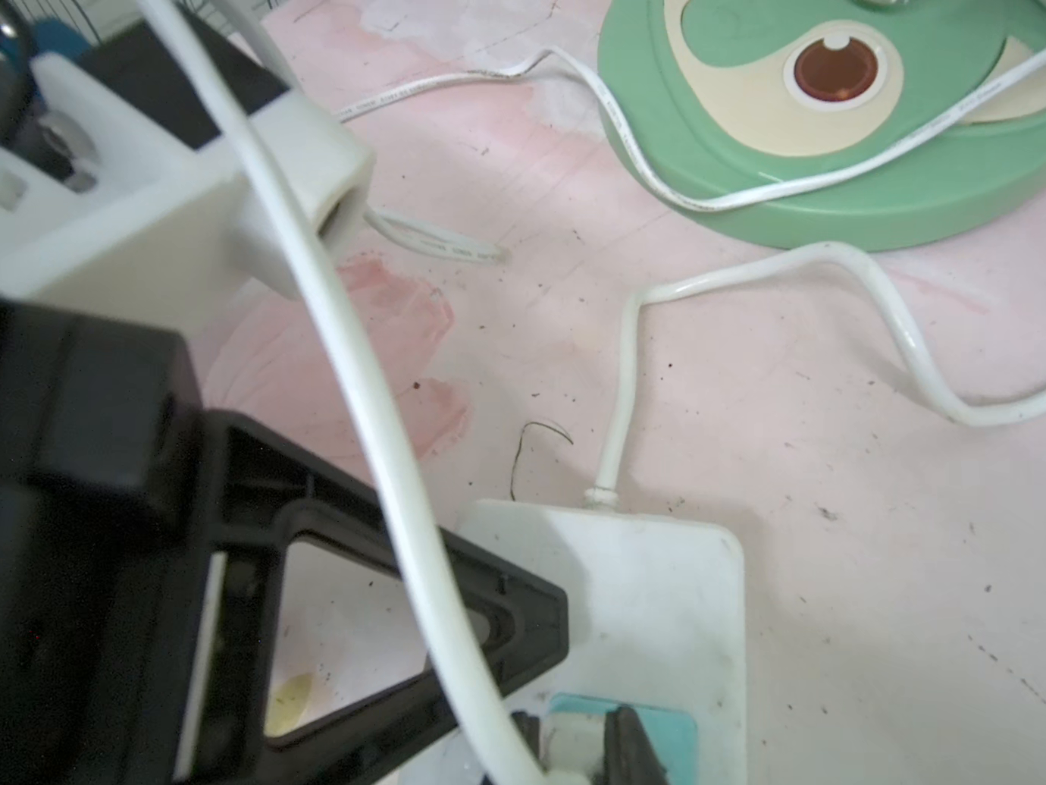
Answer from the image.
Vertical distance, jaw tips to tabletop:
5.2 centimeters
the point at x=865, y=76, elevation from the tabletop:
3.5 centimeters
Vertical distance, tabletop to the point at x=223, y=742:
7.7 centimeters
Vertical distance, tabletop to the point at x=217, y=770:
7.7 centimeters
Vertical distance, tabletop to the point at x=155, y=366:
10.7 centimeters
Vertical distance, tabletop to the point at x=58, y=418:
11.1 centimeters
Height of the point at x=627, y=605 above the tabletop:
2.2 centimeters
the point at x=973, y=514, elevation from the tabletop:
0.0 centimeters
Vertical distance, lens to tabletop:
16.0 centimeters
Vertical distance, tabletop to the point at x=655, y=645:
2.2 centimeters
